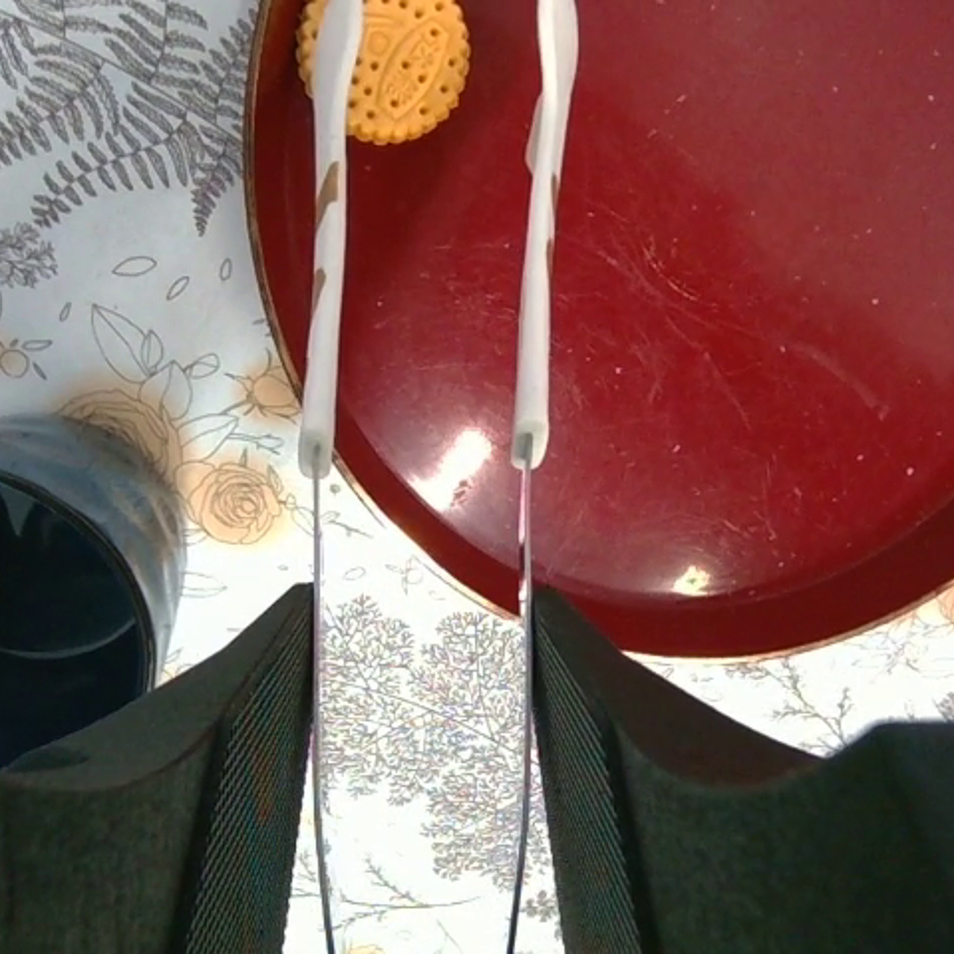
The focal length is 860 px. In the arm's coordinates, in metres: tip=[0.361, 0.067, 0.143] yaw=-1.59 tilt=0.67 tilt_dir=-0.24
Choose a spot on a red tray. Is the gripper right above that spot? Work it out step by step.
Red tray: pixel (883, 207)
Where the gripper would land: (367, 466)
Offset right in the picture ≈ 0.172 m
Offset up in the picture ≈ 0.079 m
Picture right, in the arm's axes = (cos(yaw), sin(yaw)) = (cos(-1.59), sin(-1.59)) = (-0.019, -1.000)
Picture up, in the arm's axes = (-sin(yaw), cos(yaw)) = (1.000, -0.019)
Move = offset right × picture right + offset up × picture up = 0.172 × (-0.019, -1.000) + 0.079 × (1.000, -0.019) = (0.076, -0.174) m
Target = tip + move = (0.361, 0.067) + (0.076, -0.174) = (0.437, -0.107) m
Length of the move = √(0.076² + (-0.174)²) = 0.190 m
Lined up (within 0.02 m)? 0.190 ≥ 0.02, so no
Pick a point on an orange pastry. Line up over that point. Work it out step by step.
Orange pastry: pixel (414, 44)
Where the gripper would land: (367, 466)
Offset right in the picture ≈ 0.015 m
Offset up in the picture ≈ 0.117 m
Picture right, in the arm's axes = (cos(yaw), sin(yaw)) = (cos(-1.59), sin(-1.59)) = (-0.019, -1.000)
Picture up, in the arm's axes = (-sin(yaw), cos(yaw)) = (1.000, -0.019)
Move = offset right × picture right + offset up × picture up = 0.015 × (-0.019, -1.000) + 0.117 × (1.000, -0.019) = (0.117, -0.017) m
Target = tip + move = (0.361, 0.067) + (0.117, -0.017) = (0.478, 0.050) m
Length of the move = √(0.117² + (-0.017)²) = 0.118 m
Lined up before the move (within 0.02 m)? 0.118 ≥ 0.02, so no
